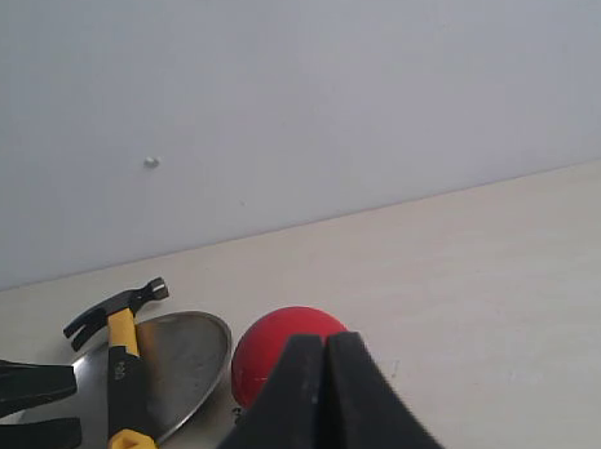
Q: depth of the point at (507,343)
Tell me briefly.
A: Depth: 45.2 cm.
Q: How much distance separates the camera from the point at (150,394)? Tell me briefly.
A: Somewhere near 55.8 cm.
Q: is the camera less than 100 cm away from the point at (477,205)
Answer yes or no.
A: yes
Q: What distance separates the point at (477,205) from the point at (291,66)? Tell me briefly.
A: I get 23.6 cm.
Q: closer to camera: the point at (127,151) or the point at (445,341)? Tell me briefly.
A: The point at (445,341) is closest.
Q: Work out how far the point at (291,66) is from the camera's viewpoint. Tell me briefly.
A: The camera is 64.8 cm from the point at (291,66).
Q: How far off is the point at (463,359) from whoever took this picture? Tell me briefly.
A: About 45.4 cm from the camera.
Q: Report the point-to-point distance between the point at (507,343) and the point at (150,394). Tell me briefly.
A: Straight line: 30.1 cm.
